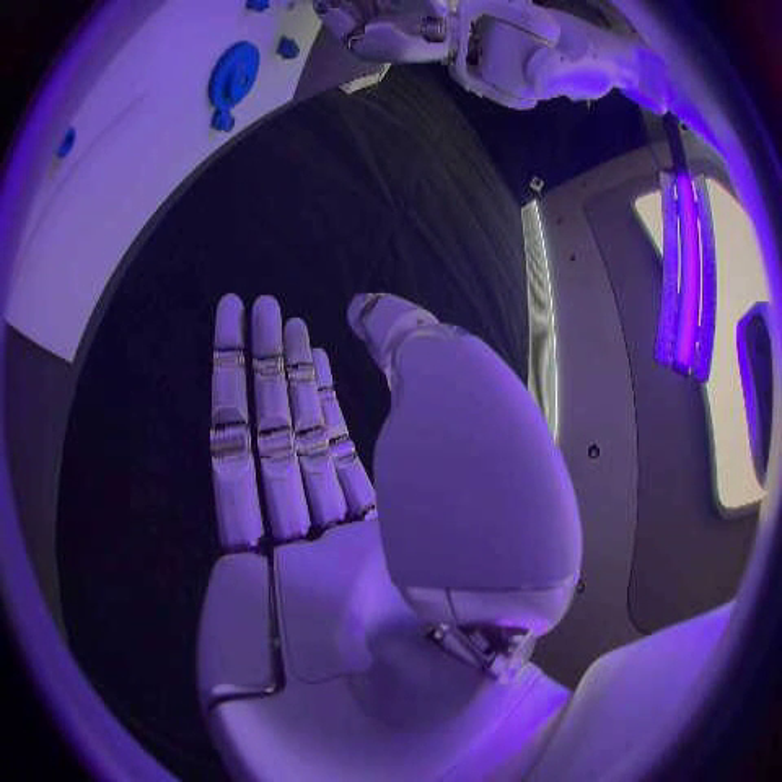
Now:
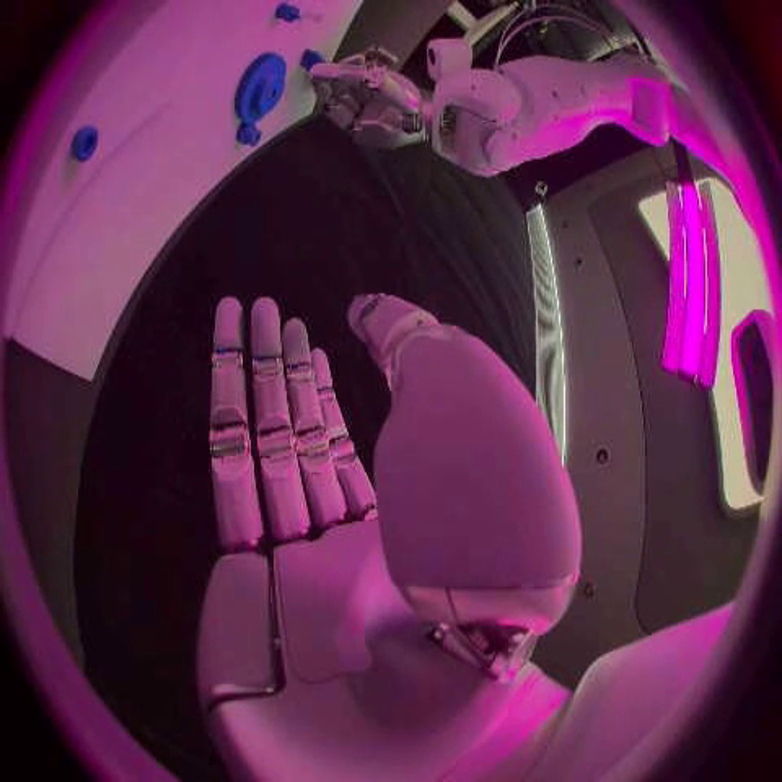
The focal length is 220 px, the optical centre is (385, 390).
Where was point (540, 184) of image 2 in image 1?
[535, 180]
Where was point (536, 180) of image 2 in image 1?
[531, 175]
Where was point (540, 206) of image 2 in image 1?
[535, 202]
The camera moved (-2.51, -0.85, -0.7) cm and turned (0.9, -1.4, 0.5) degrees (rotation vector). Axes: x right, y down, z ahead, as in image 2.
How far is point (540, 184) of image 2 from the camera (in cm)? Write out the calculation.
Same point in image 1: (535, 180)
Lens distortion: too large to triangulate
Depth ≈ 160.1 cm
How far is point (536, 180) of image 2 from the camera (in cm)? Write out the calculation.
Same point in image 1: (531, 175)
Lens distortion: too large to triangulate
Depth ≈ 159.7 cm
